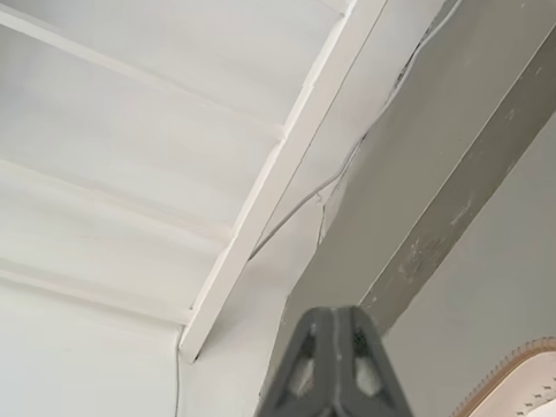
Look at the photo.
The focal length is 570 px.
The spot at (451,219) is less than 43 centimeters from camera, true? Answer: no
How far from the camera would you say the spot at (461,306) is, in cm? Just the number. Answer: 73
Distance of the spot at (135,168) from the lens, in cm? Just the number. Answer: 108
which one is more distant the spot at (261,209) or the spot at (269,319) Answer: spot at (269,319)
How far back from the lens is the spot at (166,371), in cm? Just the number. Answer: 102
